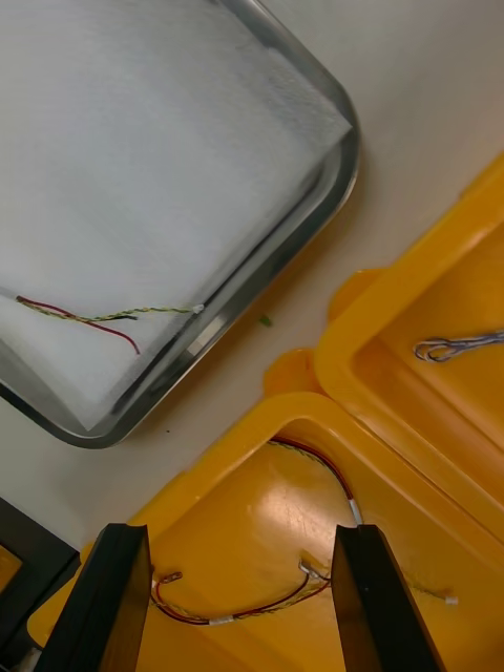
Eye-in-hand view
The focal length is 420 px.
When you look at this picture and think about how far things are from the camera, which would you say is nearer, the spot at pixel (x=237, y=448) or the spot at pixel (x=352, y=320)?
The spot at pixel (x=352, y=320).
how far away is the spot at pixel (x=237, y=448) from the spot at pixel (x=106, y=363)
Round it.
0.12 m.
Which would the camera see as farther away: the spot at pixel (x=259, y=632) or the spot at pixel (x=221, y=288)?
The spot at pixel (x=259, y=632).
Can you estimate how far the spot at pixel (x=352, y=320) is from the spot at pixel (x=139, y=174)? Round it.
0.14 m.
Is the spot at pixel (x=106, y=363) more remote from the camera than the spot at pixel (x=328, y=159)? (yes/no)
Yes.
what's the real distance the spot at pixel (x=328, y=159) to the spot at pixel (x=221, y=288)
Round it.
0.09 m.
